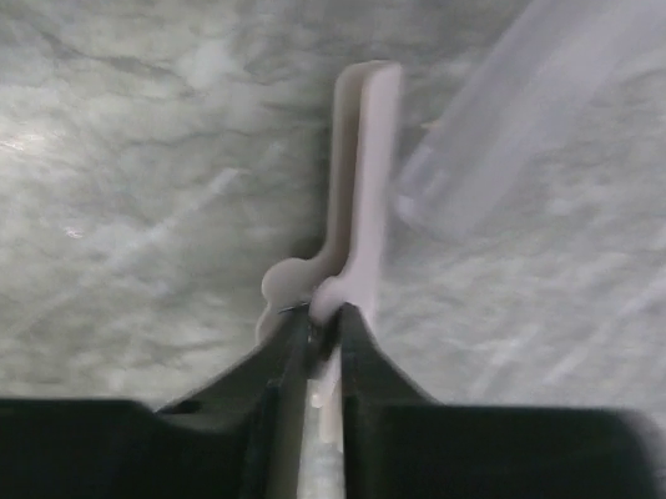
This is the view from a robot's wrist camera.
Prompt: Is the surface at (511,96) in excess of 70 millimeters from the lens? Return JSON.
Response: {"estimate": true}

Prompt: Give me the range from the camera to the surface at (257,417). Measure in millimetres. Return JSON.
Response: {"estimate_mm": 69}

Prompt: For this image, determine the depth of the surface at (62,114). Measure in millimetres. Return JSON.
Response: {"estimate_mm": 118}

Prompt: From where this photo was taken, how far away is the surface at (656,369) (millimetres)? Return JSON.
Response: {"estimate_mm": 276}

Prompt: What distance is the surface at (530,238) from the camera at (millimetres)? Return JSON.
Response: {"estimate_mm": 188}

